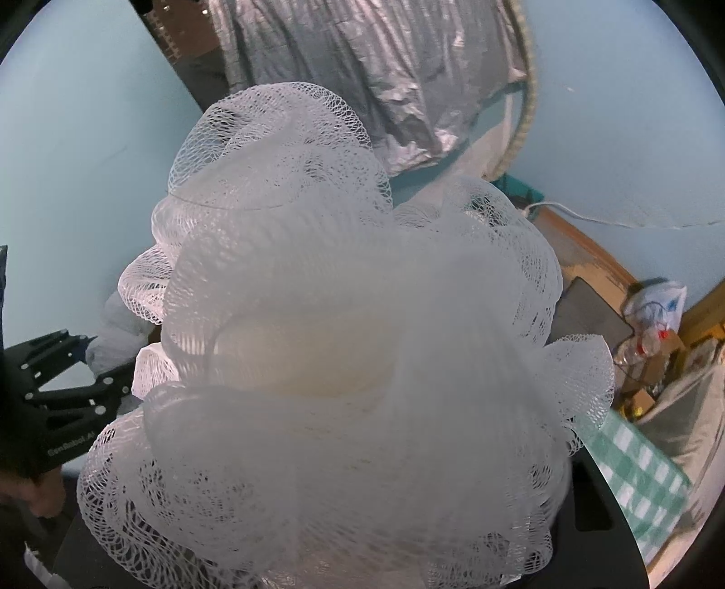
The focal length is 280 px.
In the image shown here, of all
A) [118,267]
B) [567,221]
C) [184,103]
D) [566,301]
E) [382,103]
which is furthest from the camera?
[567,221]

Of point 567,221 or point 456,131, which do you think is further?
point 567,221

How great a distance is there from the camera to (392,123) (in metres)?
0.439

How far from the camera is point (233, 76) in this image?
0.897 ft

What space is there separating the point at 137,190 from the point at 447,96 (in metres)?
0.613

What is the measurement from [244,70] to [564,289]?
4.218ft

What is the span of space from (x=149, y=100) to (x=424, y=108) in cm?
43.7

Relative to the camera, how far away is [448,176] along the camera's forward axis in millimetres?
867

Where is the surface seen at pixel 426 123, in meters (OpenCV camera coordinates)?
(0.136, -0.302, 0.422)

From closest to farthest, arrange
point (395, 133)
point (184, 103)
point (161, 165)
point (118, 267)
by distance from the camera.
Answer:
point (184, 103) < point (161, 165) < point (118, 267) < point (395, 133)

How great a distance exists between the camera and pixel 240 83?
11.21 inches

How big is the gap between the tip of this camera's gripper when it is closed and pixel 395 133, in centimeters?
47.8

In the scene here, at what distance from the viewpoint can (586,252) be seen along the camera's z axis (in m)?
0.961

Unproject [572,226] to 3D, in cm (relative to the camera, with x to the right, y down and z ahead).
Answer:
(103.4, -30.6, 96.9)

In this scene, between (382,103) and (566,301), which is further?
(566,301)

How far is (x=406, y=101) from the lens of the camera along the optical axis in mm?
394

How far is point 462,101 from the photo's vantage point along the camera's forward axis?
508 millimetres

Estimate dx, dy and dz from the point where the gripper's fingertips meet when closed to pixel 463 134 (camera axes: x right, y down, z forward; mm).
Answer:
(237, -371, 359)

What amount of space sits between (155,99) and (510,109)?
1185 millimetres

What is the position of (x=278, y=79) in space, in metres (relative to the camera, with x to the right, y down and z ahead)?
(-0.105, -0.313, 0.313)

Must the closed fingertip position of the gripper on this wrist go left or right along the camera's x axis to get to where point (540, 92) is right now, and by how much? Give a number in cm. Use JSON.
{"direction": "right", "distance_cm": 68.5}

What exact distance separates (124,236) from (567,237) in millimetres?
1559

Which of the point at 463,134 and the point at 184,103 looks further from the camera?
the point at 463,134

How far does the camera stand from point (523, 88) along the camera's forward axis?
669 mm

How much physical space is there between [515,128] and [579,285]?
25.76 inches

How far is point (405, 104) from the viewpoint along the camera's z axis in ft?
1.312
